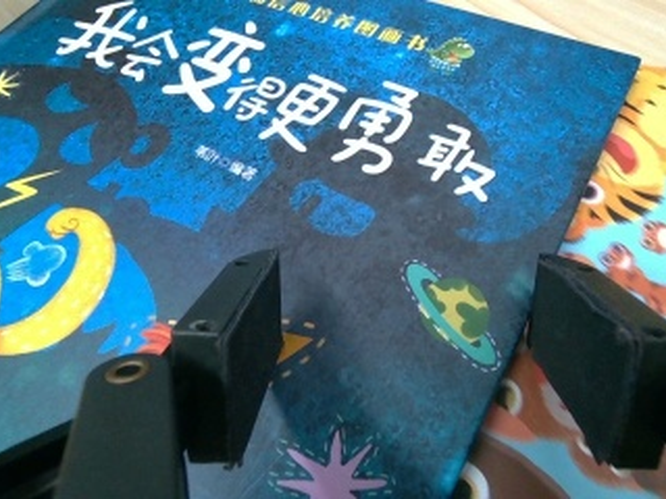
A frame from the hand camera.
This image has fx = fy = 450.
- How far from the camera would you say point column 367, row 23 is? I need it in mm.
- About 158mm
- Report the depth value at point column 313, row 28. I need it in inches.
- About 6.3in
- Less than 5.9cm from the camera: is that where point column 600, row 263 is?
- No
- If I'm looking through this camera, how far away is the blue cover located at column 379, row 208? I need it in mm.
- About 107mm
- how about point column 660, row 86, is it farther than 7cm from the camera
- Yes
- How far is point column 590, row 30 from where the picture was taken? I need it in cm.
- About 18.5cm
